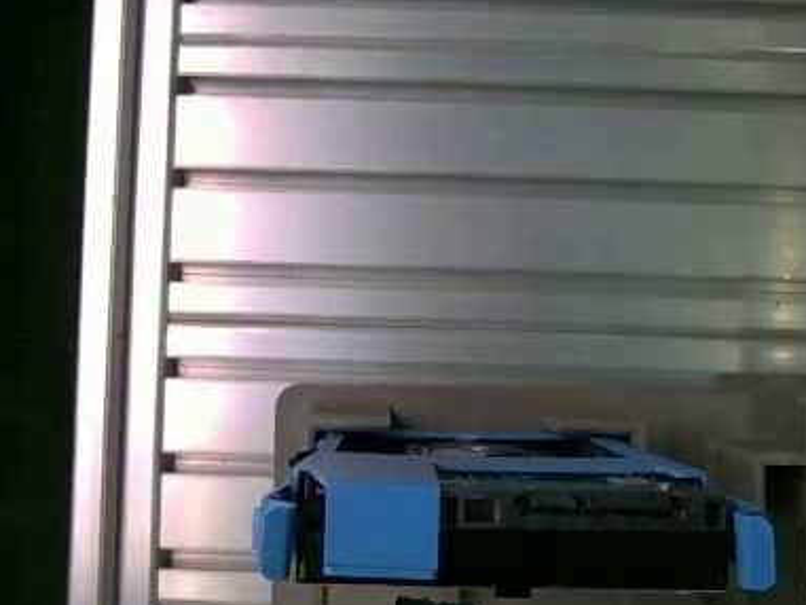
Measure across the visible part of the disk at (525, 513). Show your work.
True size ≈ 11.2 cm
Edge pixels: (259, 510), (764, 516)
Size in the image = sqrt((764 - 259)^2 + (516 - 510)^2) = 505 px
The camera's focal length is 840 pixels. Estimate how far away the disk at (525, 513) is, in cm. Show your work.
Distance = focal length * true size / size in the image = 840 * 11.2 / 505 = 18.6 cm
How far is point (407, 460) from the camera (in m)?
0.227
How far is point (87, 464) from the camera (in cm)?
34.8
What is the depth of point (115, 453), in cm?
35.5
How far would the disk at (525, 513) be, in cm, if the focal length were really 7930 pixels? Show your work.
Distance = focal length * true size / size in the image = 7930 * 11.2 / 505 = 175.9 cm
